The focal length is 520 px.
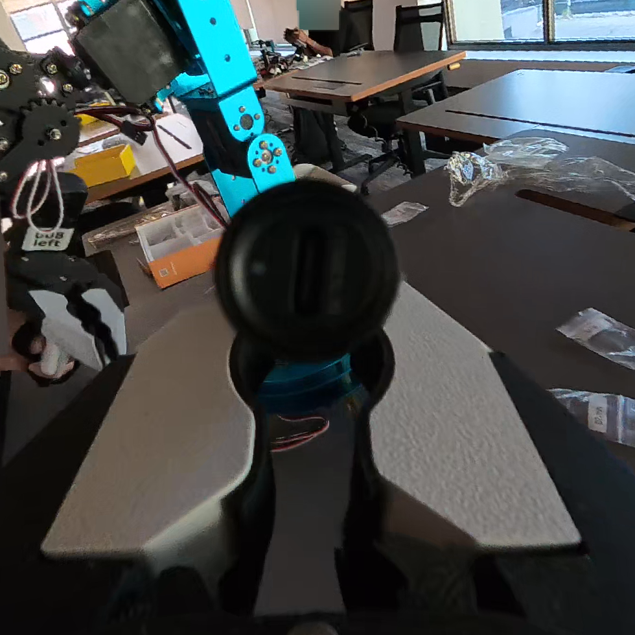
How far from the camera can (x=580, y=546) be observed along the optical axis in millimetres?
65

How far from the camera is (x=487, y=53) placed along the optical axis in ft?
14.859

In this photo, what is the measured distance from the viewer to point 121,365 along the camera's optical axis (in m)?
0.093

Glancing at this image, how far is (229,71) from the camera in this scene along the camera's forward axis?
25.7cm

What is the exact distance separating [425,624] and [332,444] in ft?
1.044

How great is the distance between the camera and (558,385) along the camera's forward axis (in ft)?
1.174

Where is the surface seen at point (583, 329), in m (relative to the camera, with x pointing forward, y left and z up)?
(0.394, -0.202, -0.008)

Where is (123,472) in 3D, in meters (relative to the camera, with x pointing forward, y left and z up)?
(0.074, 0.027, -0.021)

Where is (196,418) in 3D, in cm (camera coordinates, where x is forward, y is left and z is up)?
(8.2, 1.9, -1.6)

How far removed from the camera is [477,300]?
45.6 cm

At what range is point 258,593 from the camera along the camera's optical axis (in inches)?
11.63

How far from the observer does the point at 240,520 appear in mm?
72

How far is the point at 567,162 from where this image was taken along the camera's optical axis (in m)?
0.605
